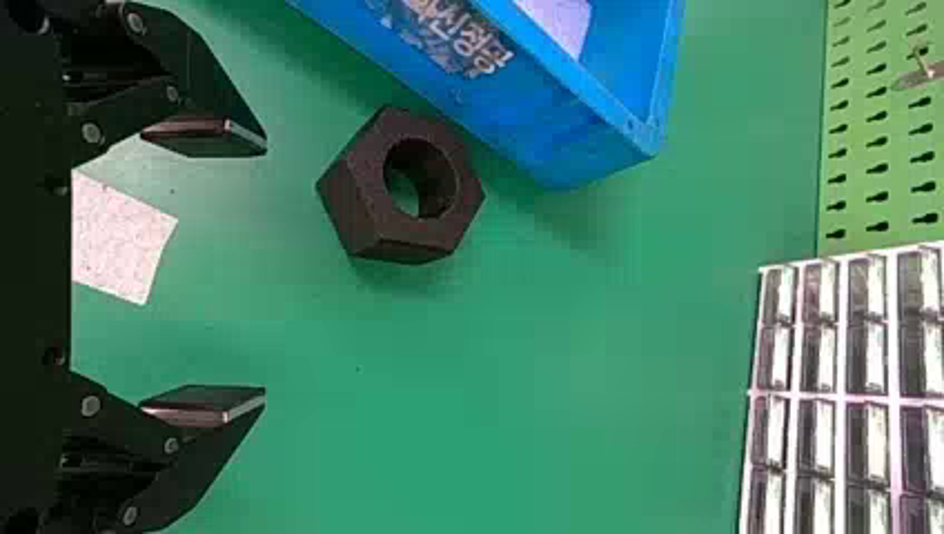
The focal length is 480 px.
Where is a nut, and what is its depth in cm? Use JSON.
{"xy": [408, 143], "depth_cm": 30.0}
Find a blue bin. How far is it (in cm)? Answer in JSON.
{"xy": [568, 110], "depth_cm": 32.9}
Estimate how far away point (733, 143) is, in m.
0.62
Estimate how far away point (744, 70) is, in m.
0.67
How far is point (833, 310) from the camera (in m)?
0.51
